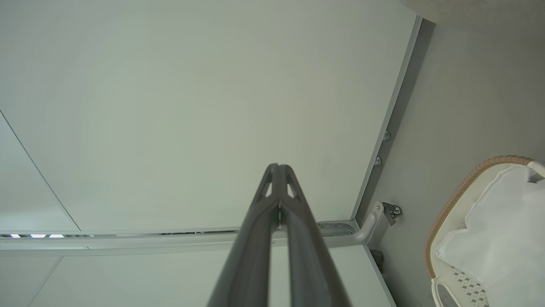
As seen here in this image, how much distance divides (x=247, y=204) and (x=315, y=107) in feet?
1.49

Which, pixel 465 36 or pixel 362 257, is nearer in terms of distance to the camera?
pixel 465 36

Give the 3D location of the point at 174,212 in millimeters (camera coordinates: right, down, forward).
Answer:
(-379, 232, 805)

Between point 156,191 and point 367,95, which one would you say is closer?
point 367,95

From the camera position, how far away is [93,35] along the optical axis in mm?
476

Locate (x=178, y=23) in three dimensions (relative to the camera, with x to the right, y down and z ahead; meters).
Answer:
(-0.226, -0.311, 0.494)

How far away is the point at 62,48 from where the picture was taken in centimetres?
48.0

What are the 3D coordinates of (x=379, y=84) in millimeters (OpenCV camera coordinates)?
(324, -207, 626)

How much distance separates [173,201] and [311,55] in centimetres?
68.3

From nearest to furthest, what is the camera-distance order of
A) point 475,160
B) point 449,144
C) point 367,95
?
point 475,160 < point 449,144 < point 367,95

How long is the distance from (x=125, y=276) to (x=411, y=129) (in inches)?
41.83

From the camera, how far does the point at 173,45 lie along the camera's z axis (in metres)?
0.52

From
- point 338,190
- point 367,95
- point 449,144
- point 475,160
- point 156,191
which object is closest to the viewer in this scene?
point 475,160

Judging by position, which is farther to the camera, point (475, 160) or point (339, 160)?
point (339, 160)

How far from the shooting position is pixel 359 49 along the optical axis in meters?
0.57

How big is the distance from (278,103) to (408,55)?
15.66 inches

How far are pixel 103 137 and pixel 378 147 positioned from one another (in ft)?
2.94

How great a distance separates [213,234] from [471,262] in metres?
0.81

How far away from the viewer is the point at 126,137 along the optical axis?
62.3 centimetres

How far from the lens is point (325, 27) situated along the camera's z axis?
537 millimetres

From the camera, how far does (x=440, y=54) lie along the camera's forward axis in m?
0.55

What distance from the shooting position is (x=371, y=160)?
777 millimetres

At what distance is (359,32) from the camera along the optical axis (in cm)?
54.7
